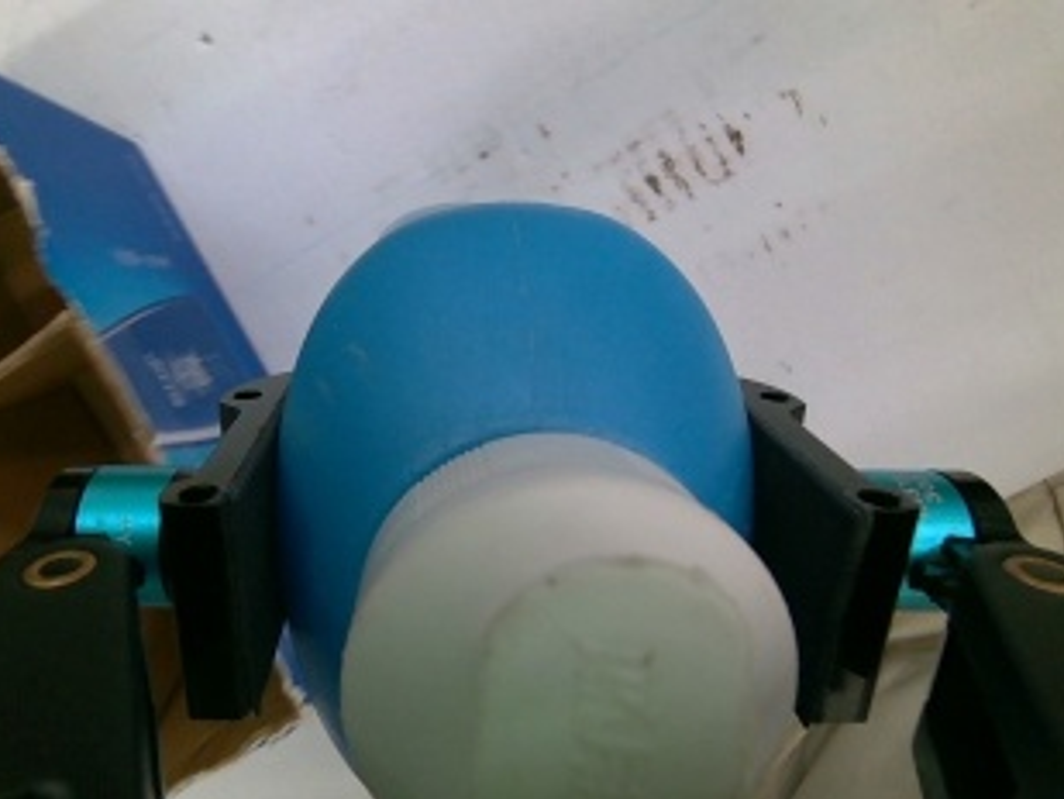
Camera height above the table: 39.4cm
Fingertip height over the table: 28.4cm
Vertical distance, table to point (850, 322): 0.0cm
